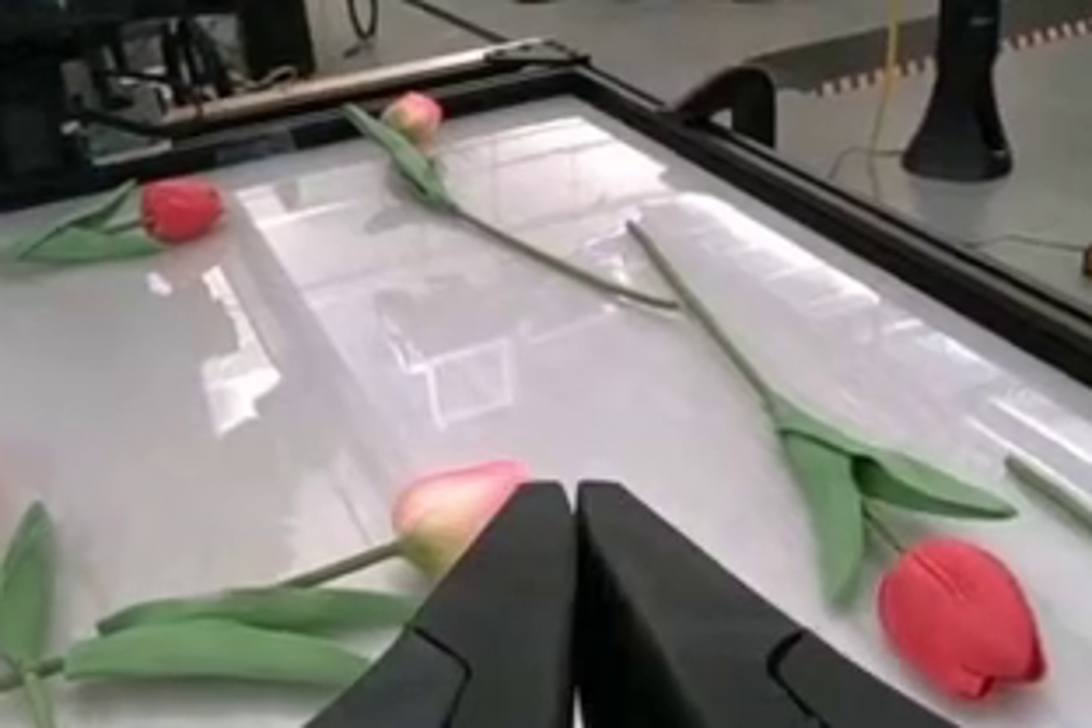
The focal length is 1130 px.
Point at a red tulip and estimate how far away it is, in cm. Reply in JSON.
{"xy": [953, 600], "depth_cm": 29.2}
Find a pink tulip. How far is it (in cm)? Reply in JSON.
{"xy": [446, 505], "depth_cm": 33.8}
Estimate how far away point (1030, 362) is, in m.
0.424
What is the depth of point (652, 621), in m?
0.076
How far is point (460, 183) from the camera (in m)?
0.664
